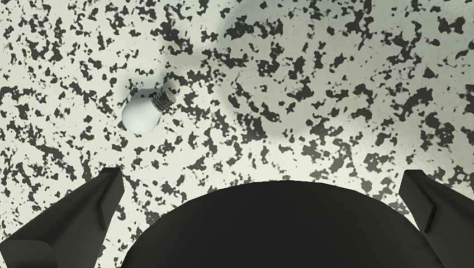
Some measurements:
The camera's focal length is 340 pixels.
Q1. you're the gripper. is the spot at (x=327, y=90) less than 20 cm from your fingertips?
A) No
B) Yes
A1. B

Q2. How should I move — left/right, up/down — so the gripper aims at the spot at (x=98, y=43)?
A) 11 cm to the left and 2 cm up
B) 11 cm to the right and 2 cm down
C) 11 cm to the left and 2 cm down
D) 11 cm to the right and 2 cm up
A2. A

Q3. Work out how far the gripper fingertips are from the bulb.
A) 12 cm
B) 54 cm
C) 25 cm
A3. A

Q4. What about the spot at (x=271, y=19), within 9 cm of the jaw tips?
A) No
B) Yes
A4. A

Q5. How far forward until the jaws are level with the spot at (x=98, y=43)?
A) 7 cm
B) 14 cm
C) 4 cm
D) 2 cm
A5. B

